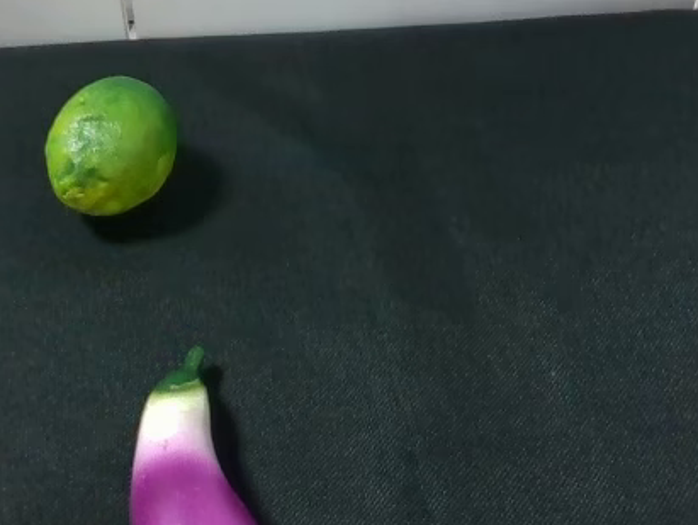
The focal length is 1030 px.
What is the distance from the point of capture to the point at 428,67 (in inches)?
26.49

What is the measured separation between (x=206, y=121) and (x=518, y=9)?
0.286 m

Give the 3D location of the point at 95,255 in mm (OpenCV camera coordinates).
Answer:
(-131, -4, 534)

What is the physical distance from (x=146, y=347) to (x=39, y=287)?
0.069 metres

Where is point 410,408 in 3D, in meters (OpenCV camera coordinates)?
(0.028, 0.067, 0.472)

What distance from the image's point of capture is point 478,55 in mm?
685

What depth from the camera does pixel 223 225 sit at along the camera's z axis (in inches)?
21.86

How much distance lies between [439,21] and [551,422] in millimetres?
399

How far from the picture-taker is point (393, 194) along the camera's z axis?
1.906 feet

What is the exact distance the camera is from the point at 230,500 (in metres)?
0.386

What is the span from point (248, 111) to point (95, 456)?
260 mm

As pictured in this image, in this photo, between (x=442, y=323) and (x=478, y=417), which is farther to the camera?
(x=442, y=323)

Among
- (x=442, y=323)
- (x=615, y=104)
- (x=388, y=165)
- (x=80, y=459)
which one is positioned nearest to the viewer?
(x=80, y=459)

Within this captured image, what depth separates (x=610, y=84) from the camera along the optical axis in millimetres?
667

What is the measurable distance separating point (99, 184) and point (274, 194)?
0.100 metres

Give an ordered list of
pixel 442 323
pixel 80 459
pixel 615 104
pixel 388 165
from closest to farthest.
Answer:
1. pixel 80 459
2. pixel 442 323
3. pixel 388 165
4. pixel 615 104

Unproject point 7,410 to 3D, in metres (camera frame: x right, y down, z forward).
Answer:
(-0.153, 0.066, 0.460)

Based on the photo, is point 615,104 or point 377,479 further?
point 615,104

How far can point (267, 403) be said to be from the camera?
0.469 meters

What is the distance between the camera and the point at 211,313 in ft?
1.668

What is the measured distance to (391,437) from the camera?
46.0cm

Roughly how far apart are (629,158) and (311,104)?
191 mm

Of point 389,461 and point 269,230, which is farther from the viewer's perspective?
point 269,230
